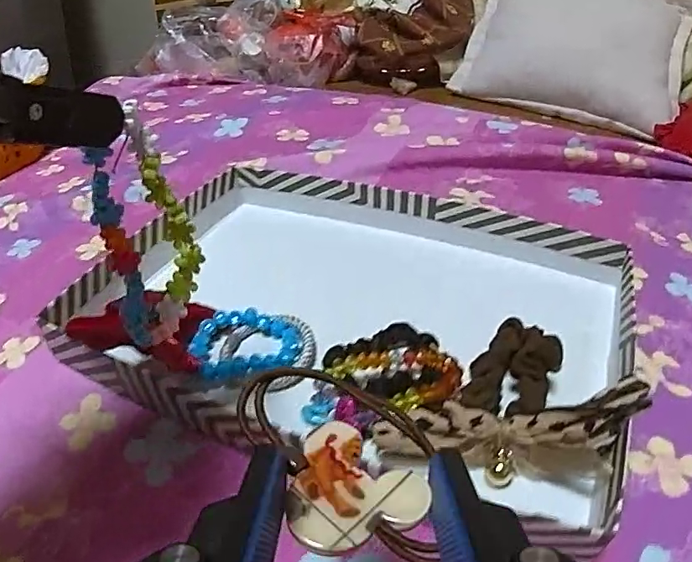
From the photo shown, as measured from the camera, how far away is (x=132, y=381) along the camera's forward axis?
244 millimetres

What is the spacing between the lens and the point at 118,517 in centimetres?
20.4

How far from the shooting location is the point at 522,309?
0.312m

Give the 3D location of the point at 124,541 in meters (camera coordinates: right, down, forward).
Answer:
(-0.101, 0.115, 0.193)

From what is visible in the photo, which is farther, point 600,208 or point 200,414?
point 600,208

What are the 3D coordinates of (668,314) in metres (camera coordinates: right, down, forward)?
(0.225, 0.019, 0.307)

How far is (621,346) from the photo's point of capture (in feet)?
0.827

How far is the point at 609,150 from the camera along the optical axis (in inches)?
20.83

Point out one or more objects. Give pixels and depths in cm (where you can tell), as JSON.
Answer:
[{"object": "mouse-shaped charm hair tie", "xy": [350, 494]}, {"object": "striped-rim white box", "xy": [434, 209], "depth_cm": 36.6}, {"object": "brown scrunchie", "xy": [522, 360], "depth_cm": 24.2}, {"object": "colourful bead necklace", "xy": [140, 251]}, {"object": "leopard bow", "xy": [534, 423], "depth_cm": 21.1}]

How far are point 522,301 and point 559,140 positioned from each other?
316 millimetres

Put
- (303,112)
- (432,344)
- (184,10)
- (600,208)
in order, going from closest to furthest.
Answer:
(432,344) → (600,208) → (303,112) → (184,10)

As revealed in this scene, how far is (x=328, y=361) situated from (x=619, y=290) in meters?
0.197

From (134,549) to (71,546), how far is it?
34 mm

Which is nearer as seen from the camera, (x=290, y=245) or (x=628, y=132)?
(x=290, y=245)

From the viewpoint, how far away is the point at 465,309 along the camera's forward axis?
31.5cm

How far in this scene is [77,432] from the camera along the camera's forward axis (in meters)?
0.245

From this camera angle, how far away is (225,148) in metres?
0.573

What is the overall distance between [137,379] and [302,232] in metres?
0.192
